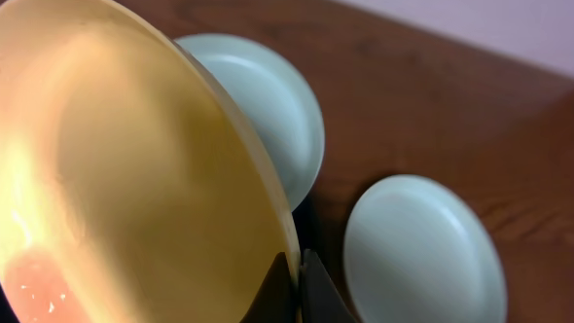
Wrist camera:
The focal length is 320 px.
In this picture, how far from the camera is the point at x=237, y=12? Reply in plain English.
0.403 m from the camera.
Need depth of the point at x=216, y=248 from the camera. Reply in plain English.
It's about 0.114 m away.
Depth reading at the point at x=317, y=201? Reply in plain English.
I'd estimate 0.323 m.
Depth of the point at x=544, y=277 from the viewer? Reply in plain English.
Approximately 0.380 m.
